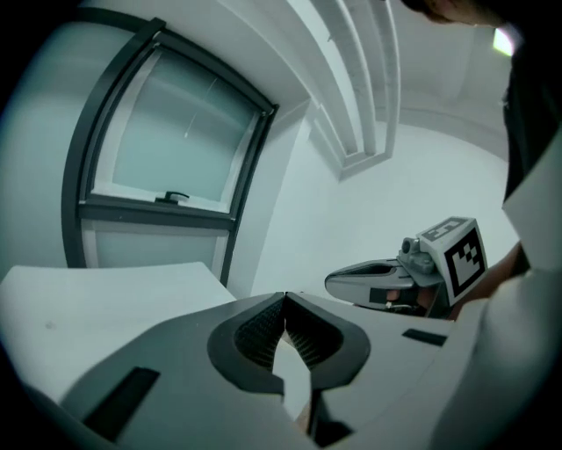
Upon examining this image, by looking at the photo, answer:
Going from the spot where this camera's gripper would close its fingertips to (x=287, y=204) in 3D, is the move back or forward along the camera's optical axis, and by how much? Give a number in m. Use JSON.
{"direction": "forward", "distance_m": 0.669}

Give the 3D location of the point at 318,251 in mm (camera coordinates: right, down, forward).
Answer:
(418, 302, 1487)

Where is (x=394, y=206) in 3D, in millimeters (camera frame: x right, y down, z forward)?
(1102, -184, 1065)

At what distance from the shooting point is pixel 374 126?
84.1 centimetres

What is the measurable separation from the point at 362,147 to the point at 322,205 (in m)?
0.85

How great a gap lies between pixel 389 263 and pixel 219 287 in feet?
1.63

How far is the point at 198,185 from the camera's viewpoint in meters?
0.66

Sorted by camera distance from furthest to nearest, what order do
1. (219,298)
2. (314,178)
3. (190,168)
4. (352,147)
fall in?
(352,147) > (314,178) > (190,168) > (219,298)

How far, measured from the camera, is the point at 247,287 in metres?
0.78

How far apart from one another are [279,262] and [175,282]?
26.01 inches

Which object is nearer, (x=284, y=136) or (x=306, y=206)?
(x=284, y=136)

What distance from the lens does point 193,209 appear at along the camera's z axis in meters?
0.65

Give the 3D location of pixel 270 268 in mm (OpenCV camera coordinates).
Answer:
(-80, 281, 844)

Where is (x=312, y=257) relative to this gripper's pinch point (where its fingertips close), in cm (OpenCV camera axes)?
(32.6, 29.6, 132.3)

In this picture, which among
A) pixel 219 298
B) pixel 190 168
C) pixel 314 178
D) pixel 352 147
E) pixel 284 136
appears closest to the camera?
pixel 219 298

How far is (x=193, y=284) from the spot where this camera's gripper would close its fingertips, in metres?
0.45

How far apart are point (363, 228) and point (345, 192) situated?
0.44 metres

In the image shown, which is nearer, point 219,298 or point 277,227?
point 219,298

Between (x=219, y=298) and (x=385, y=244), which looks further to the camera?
(x=385, y=244)

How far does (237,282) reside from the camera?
843 mm

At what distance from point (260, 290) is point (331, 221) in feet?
3.43

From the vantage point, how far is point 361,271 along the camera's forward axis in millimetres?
171

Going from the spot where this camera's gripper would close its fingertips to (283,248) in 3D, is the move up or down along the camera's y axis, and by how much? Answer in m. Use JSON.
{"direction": "down", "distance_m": 0.101}

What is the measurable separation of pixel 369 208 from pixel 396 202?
0.28 metres

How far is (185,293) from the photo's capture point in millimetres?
334

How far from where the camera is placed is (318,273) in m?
1.46

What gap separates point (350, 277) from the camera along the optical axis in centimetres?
14.3
